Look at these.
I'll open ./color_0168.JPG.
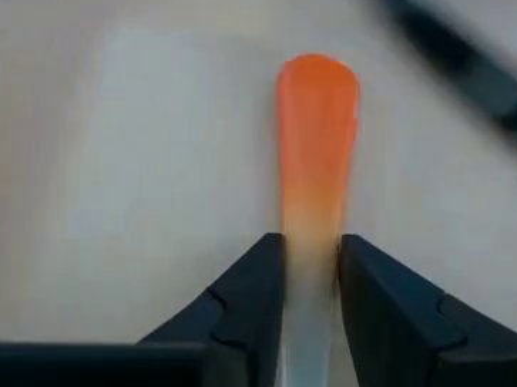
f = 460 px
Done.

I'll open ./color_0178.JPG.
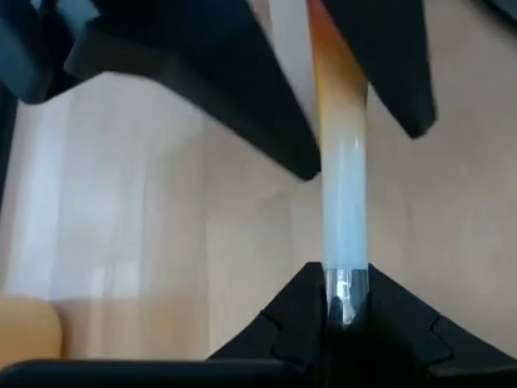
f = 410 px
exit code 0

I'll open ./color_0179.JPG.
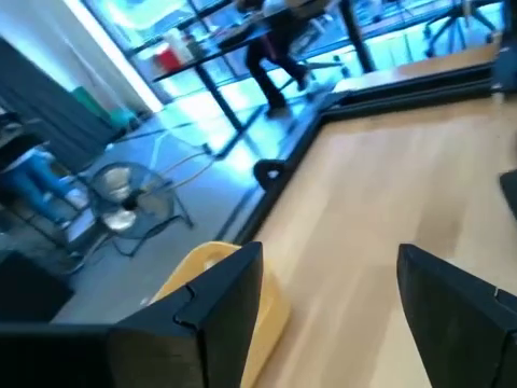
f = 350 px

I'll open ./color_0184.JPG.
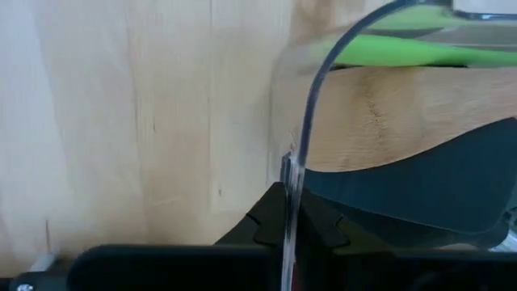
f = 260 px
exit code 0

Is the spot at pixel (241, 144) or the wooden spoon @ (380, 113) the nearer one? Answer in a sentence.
Pretty sure it's the wooden spoon @ (380, 113).
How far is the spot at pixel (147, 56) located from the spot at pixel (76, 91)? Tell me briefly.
roughly 4.9 cm
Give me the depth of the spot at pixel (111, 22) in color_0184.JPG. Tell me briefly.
15.0 cm, roughly.
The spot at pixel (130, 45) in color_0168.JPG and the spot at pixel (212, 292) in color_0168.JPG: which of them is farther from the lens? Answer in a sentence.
The spot at pixel (130, 45) in color_0168.JPG lies farther out.
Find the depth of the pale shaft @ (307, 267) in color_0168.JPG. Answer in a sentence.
Its depth is about 11.0 cm.
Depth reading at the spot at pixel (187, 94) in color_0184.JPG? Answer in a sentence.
It's 17.2 cm away.
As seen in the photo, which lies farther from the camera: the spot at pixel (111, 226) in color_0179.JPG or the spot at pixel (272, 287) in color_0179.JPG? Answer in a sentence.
I think the spot at pixel (111, 226) in color_0179.JPG.
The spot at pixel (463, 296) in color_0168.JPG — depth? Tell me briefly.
11.3 cm from the camera.
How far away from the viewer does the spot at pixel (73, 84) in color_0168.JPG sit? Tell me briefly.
Close to 12.4 cm.
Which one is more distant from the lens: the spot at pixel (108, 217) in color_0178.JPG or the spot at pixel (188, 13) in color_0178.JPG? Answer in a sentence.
The spot at pixel (108, 217) in color_0178.JPG, it's more distant.
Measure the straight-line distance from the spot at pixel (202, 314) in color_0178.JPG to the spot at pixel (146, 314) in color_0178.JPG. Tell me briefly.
Roughly 4.0 cm.
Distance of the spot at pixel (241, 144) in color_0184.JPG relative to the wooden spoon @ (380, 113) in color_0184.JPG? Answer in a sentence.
I'd say 9.4 cm.
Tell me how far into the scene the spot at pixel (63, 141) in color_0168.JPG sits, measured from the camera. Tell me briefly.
Somewhere near 12.0 cm.
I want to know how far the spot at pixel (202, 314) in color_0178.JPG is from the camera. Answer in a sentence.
It's 17.9 cm away.
